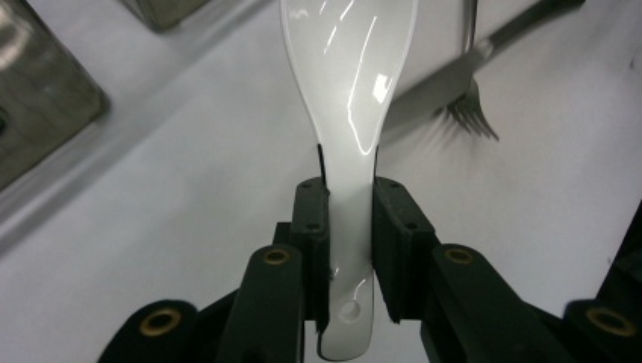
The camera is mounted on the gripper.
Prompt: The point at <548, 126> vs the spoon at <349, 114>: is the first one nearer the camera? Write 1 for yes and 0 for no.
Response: 0

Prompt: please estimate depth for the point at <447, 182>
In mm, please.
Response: approx. 187 mm

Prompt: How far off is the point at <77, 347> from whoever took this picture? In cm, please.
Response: approx. 14 cm

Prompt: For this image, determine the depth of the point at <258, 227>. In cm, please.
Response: approx. 16 cm

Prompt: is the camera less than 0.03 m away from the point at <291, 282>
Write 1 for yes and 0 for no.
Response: 0

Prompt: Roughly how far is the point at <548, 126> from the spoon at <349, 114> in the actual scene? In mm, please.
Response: approx. 186 mm

